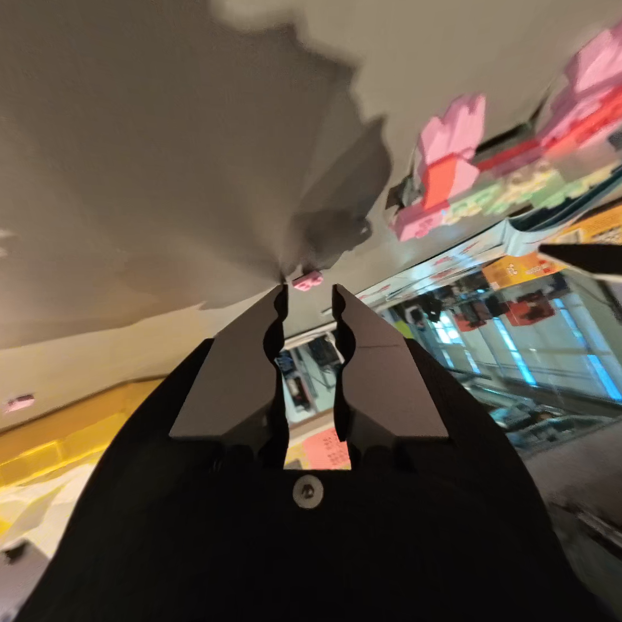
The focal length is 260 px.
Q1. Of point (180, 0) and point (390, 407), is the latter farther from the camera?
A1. yes

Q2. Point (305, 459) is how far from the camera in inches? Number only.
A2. 19.0

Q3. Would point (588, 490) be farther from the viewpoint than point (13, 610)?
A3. no

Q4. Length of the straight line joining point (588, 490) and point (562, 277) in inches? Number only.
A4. 84.7

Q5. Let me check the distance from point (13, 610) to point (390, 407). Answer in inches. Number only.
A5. 306.2

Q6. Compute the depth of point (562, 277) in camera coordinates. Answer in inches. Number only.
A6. 117.9

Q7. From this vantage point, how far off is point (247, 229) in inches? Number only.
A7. 3.4

